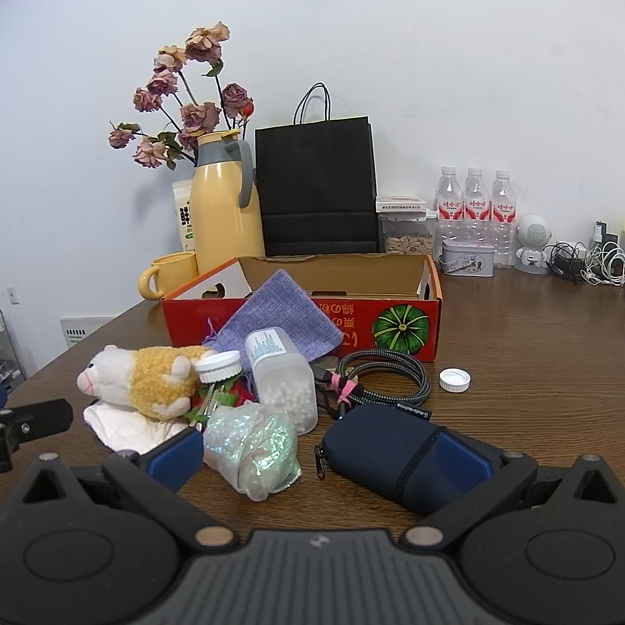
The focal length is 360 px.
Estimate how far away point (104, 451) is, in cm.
26.6
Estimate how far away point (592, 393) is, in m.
0.286
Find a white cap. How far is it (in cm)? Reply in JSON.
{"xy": [217, 368], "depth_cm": 28.0}
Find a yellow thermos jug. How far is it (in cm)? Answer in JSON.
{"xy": [225, 211], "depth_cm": 60.3}
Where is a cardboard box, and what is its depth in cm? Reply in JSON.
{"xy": [372, 285], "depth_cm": 57.3}
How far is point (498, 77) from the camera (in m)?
0.567
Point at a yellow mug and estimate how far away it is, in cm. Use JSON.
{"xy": [174, 269], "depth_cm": 64.4}
